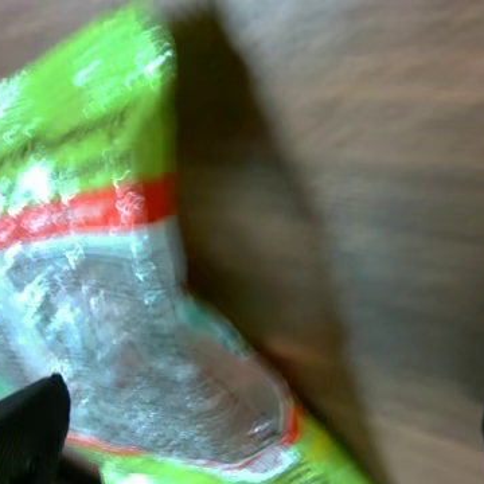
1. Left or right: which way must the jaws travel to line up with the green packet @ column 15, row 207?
Left.
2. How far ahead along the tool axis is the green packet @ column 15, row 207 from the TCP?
About 0.7in.
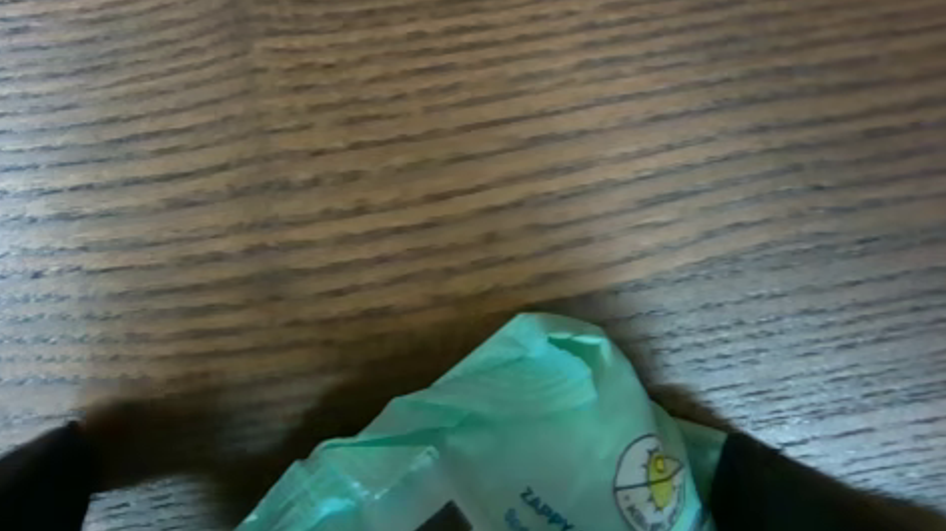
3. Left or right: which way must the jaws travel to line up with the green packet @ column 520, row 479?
Right.
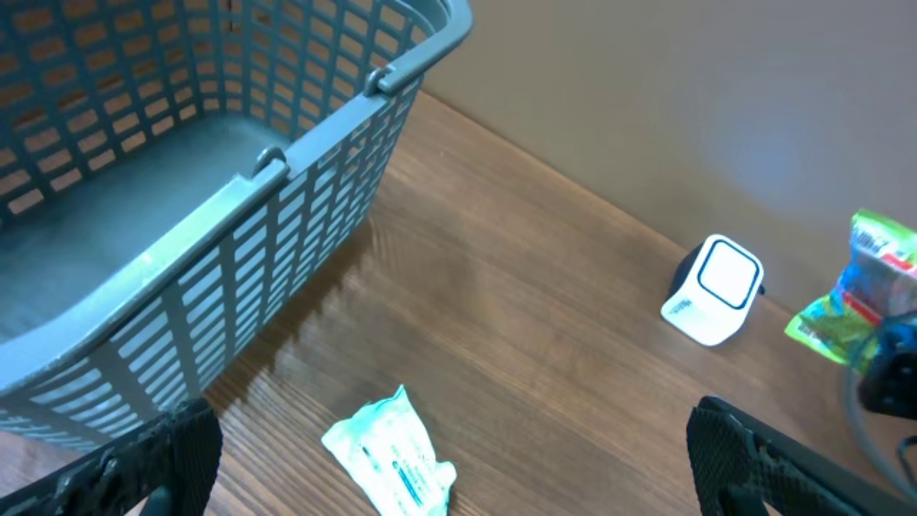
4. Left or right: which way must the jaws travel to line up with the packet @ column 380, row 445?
Left.
